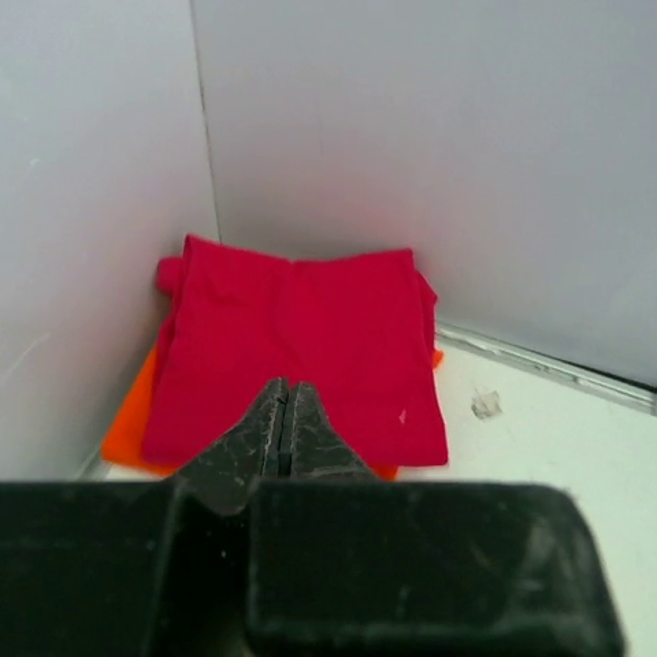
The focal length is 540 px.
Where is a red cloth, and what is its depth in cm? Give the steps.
Location: (344, 325)
Opposite edges: (159, 350), (432, 353)
Span in pixels = √((432 - 159)² + (353 - 350)²) = 273 px
Physical span ≈ 23.0 cm
Distance from the camera = focal length · physical span / span in pixels = 540 · 23.0 / 273 = 45.5 cm
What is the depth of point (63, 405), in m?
0.409
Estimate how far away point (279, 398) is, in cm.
12.8
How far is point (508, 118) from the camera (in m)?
0.367
